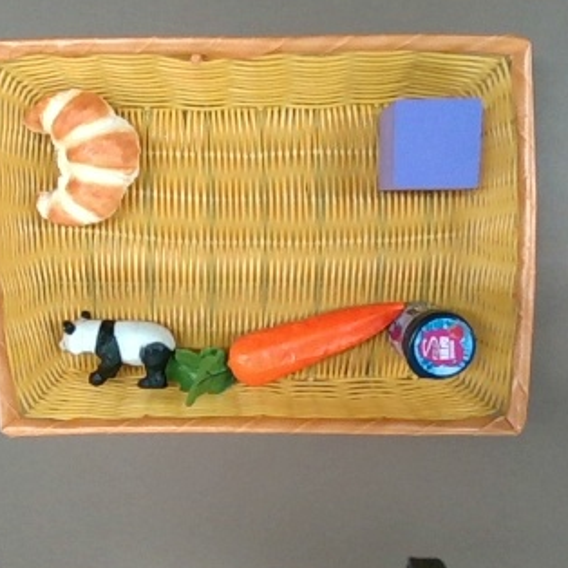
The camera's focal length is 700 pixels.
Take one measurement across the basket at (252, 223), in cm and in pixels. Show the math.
Actual size ~ 27.6 cm
Opposite edges: (249, 39), (250, 429)
Size in pixels = sqrt((250 - 249)**2 + (429 - 39)**2) = 390 px
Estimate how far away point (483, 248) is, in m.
0.535
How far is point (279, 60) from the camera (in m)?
0.492
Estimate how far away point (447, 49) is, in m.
0.483
